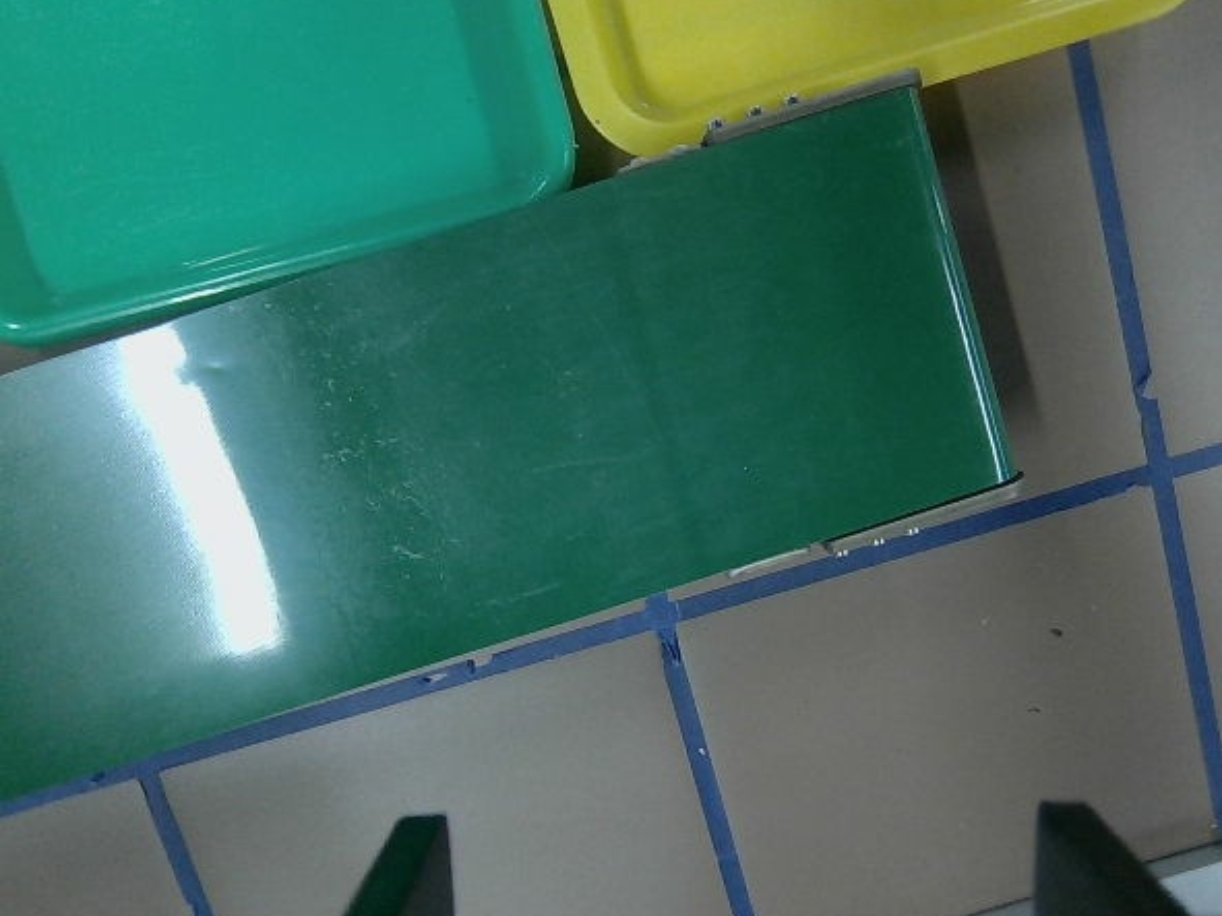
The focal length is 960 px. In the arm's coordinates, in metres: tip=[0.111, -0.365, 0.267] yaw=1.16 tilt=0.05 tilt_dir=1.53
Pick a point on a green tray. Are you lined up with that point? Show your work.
Green tray: at (203, 143)
Where the gripper would land: (675, 588)
Offset right in the image: about -0.188 m
Offset up in the image: about 0.180 m
Image right, in the arm's axes = (cos(yaw), sin(yaw)) = (cos(1.16), sin(1.16)) = (0.399, 0.917)
Image up, in the arm's axes = (-sin(yaw), cos(yaw)) = (-0.917, 0.399)
Move = offset right * image right + offset up * image up = -0.188 * (0.399, 0.917) + 0.180 * (-0.917, 0.399) = (-0.240, -0.101) m
Goal = tip + move = (0.111, -0.365) + (-0.240, -0.101) = (-0.129, -0.466) m
Distance to move = sqrt((-0.240)^2 + (-0.101)^2) = 0.260 m
Lined up (within 0.02 m)? 0.260 >= 0.02, so no
